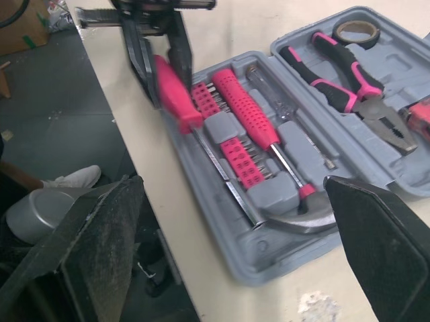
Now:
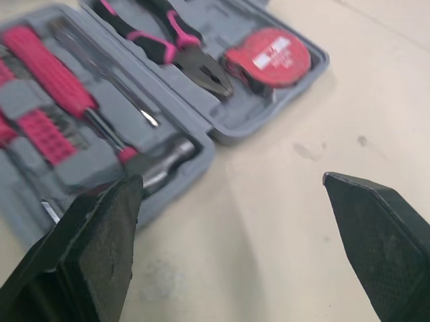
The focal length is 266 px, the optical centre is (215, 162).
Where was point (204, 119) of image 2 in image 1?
[384, 171]
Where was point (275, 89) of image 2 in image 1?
out of view
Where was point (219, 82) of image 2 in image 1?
[402, 137]
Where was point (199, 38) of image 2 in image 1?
[381, 89]
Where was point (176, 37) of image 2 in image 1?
[358, 88]
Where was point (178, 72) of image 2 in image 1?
[359, 122]
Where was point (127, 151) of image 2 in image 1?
[306, 187]
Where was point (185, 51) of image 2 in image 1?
[366, 101]
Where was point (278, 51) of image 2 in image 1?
out of view
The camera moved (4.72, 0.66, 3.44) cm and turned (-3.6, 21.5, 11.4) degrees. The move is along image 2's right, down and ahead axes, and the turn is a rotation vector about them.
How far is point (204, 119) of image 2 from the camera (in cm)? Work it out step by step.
Same point in image 1: (384, 171)
Lens distortion: small
With the camera's turn undone = (384, 171) rotated by (3.6, -21.5, -11.4) degrees = (264, 134)
Disparity in x = 264 - 204 = 60 px
Pixels from centre = 264 - 215 = 49 px
Depth = (focal length * move right - pixels from centre * move ahead) / disparity = (266 * 4.72 - 49 * 3.44) / 60 = (1255.52 - 168.56) / 60 = 1086.96 / 60 = 18.1 cm
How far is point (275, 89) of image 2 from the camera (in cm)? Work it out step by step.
Same point in image 1: out of view, so can't triangulate
Depth by eye ≈ 19.4 cm
